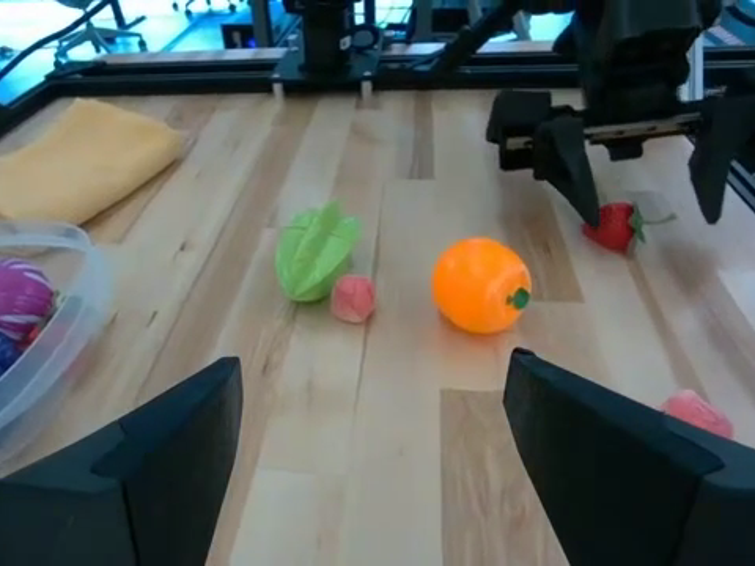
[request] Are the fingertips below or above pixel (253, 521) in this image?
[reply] Above.
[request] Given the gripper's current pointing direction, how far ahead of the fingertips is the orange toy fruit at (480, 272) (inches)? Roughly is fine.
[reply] 7 inches.
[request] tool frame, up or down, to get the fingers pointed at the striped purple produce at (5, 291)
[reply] Down.
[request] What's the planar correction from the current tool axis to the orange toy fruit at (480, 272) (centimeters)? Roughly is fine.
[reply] Right: 8 centimeters and down: 3 centimeters.
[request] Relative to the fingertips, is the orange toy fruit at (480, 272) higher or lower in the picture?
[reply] Higher.
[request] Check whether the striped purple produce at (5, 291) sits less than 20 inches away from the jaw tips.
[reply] Yep.
